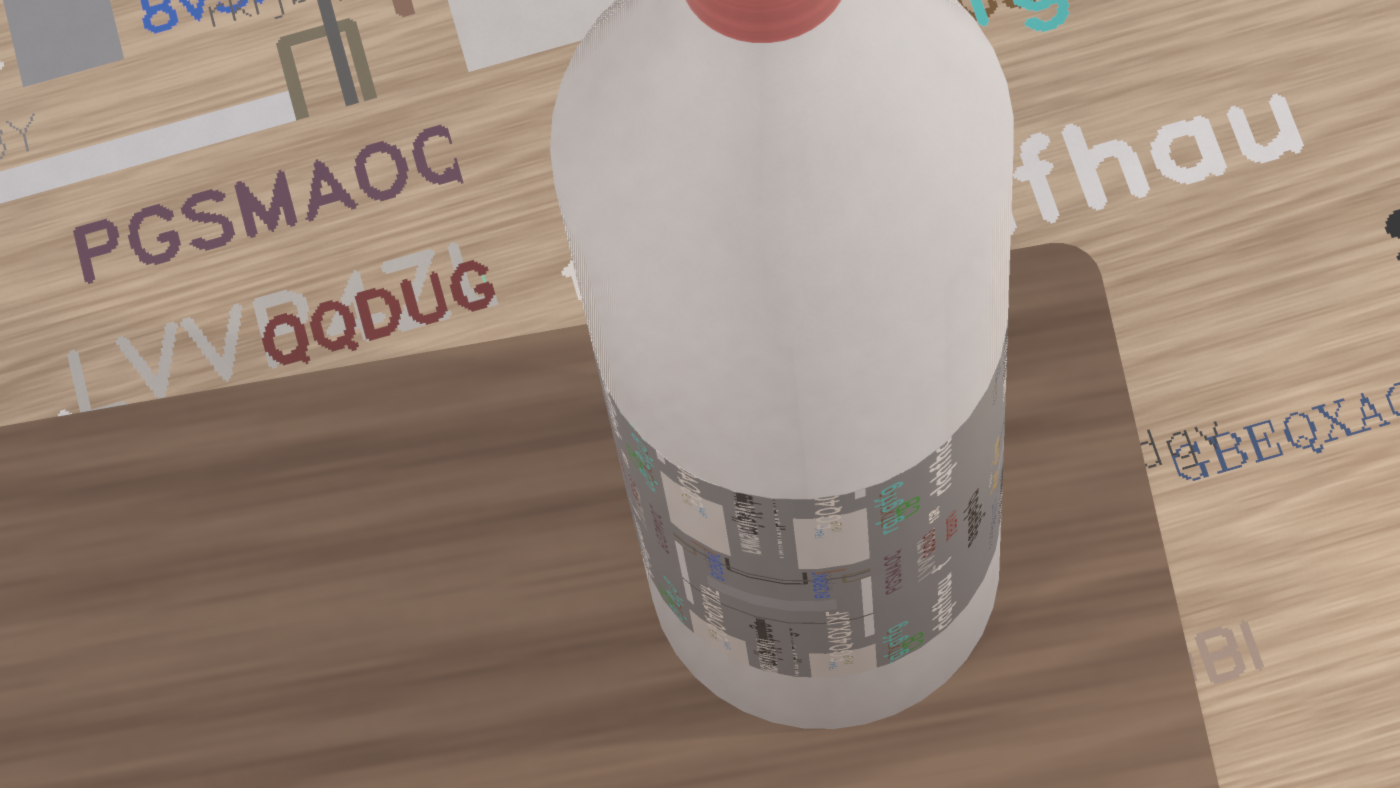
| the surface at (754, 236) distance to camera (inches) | 24.6 |
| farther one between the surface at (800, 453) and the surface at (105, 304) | surface at (105, 304) |
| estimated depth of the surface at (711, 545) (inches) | 29.5 |
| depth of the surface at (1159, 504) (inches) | 34.3 |
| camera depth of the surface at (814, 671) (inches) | 32.0 |
